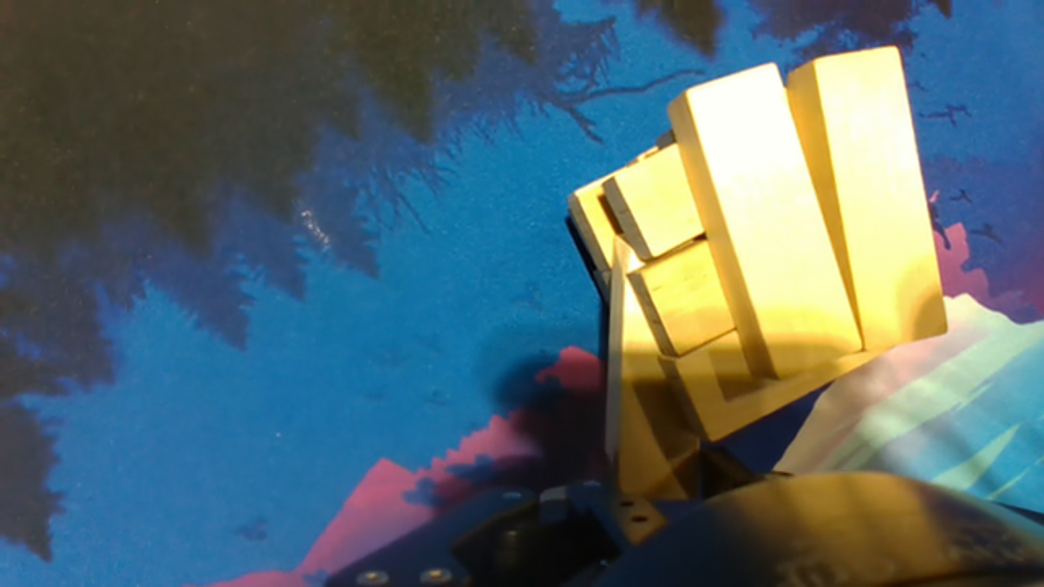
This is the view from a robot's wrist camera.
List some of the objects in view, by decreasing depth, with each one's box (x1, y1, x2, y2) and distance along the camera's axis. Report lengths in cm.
1. yellow wooden block: [568, 178, 620, 276], 22.2 cm
2. yellow wooden block: [605, 236, 698, 499], 20.9 cm
3. yellow wooden block: [662, 331, 879, 442], 19.6 cm
4. yellow wooden block: [628, 240, 736, 355], 19.5 cm
5. yellow wooden block: [604, 145, 703, 261], 19.3 cm
6. yellow wooden block: [788, 47, 948, 349], 18.8 cm
7. yellow wooden block: [669, 64, 861, 378], 18.4 cm

